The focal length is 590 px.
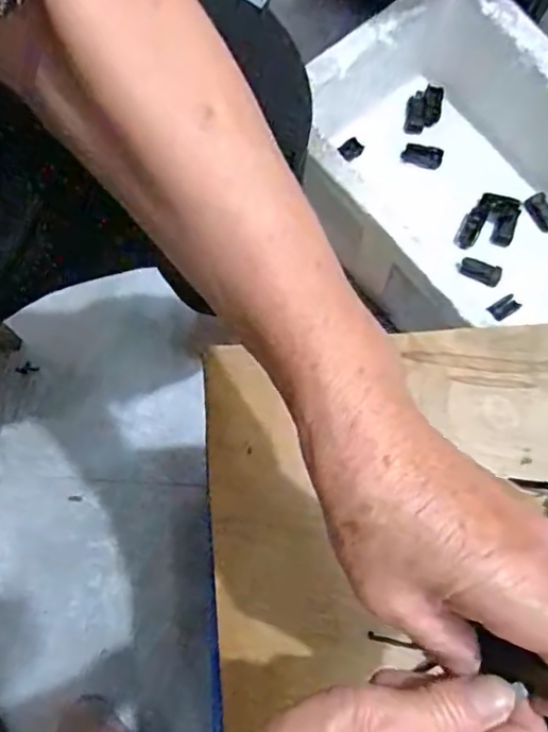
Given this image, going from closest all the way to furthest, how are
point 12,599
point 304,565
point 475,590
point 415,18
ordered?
point 475,590 < point 304,565 < point 12,599 < point 415,18

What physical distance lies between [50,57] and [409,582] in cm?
23.0

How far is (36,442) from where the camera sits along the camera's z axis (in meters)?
0.685

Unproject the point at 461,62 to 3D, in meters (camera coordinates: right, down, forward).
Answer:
(0.212, -0.341, 0.738)

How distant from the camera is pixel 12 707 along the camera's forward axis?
570 mm

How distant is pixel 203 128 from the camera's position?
8.65 inches

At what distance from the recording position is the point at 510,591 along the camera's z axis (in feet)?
0.605

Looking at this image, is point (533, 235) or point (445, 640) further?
point (533, 235)

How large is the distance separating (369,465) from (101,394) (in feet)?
1.837

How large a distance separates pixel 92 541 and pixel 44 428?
0.481ft

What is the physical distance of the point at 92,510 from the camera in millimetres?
666

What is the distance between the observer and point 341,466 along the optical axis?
20.5 centimetres

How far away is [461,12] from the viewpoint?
0.696 meters

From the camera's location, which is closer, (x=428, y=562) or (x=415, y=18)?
(x=428, y=562)

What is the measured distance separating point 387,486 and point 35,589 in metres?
0.574

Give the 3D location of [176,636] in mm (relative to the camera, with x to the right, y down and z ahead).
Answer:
(-106, 296, 613)

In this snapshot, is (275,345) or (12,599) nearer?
(275,345)

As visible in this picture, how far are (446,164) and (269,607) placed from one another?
2.006 feet

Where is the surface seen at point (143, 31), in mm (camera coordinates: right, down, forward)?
(-47, -117, 223)

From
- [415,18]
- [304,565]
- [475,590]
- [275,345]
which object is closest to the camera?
[475,590]

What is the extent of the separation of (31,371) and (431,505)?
614 millimetres

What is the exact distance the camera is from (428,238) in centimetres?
75.0

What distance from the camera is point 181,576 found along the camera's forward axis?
0.635 meters
